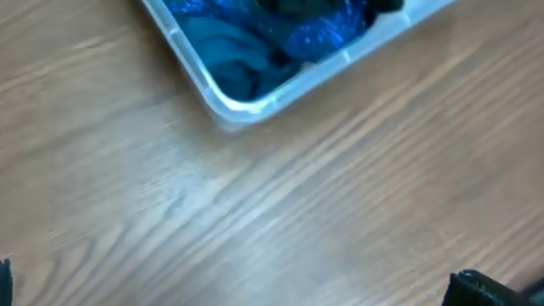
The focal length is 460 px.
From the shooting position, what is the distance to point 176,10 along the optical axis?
0.985 ft

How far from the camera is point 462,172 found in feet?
1.427

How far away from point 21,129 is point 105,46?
4.05 inches

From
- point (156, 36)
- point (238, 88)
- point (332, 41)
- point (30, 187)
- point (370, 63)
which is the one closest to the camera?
point (332, 41)

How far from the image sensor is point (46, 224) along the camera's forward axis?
1.198 ft

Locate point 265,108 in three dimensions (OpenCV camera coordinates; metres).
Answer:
(-0.004, -0.027, 0.274)

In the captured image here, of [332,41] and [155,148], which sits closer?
[332,41]

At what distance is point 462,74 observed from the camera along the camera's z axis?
454 millimetres

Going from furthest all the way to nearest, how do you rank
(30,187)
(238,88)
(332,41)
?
(30,187) → (238,88) → (332,41)

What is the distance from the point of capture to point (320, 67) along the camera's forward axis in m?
0.284

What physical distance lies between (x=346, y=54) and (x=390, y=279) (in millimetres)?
211

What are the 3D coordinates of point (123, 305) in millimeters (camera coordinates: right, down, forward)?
(-118, 121, 365)

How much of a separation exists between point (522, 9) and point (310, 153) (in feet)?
0.893

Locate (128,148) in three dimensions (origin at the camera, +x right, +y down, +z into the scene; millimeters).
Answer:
(-124, -4, 387)

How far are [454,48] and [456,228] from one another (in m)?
0.172

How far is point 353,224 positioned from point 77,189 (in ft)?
0.776

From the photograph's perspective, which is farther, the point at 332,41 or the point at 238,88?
the point at 238,88

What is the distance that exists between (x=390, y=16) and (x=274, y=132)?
151 mm

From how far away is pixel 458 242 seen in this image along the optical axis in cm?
42.2

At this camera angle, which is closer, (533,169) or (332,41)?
(332,41)

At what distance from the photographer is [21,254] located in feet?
1.175

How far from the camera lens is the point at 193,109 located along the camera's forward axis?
1.322 ft

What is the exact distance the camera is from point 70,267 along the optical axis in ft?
1.190
